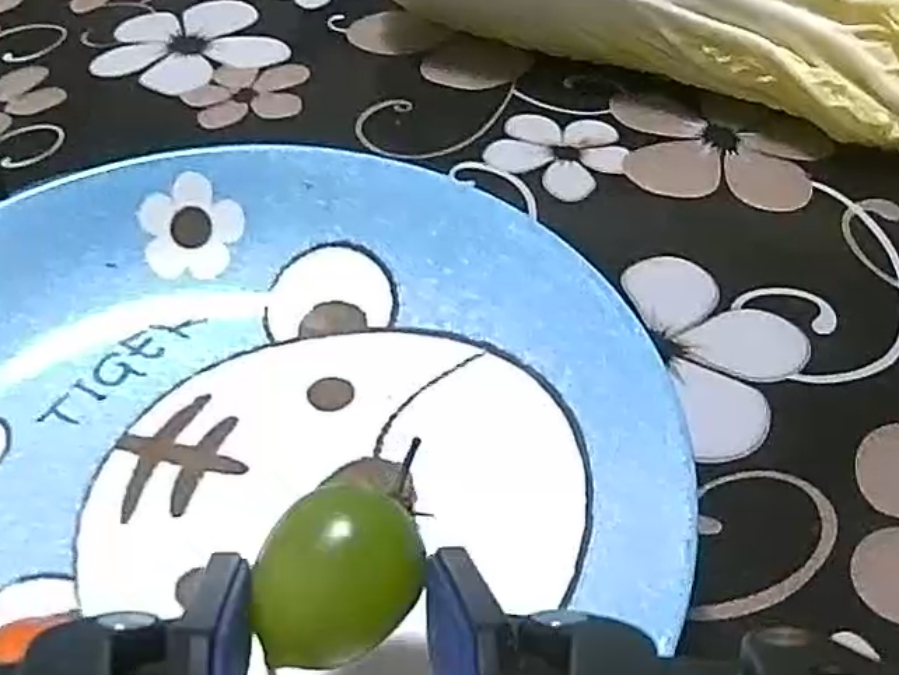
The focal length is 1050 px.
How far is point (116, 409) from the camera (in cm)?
24.6
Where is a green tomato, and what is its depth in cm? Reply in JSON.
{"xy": [338, 593], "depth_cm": 13.9}
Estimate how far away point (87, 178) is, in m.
0.266
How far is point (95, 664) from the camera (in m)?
0.088
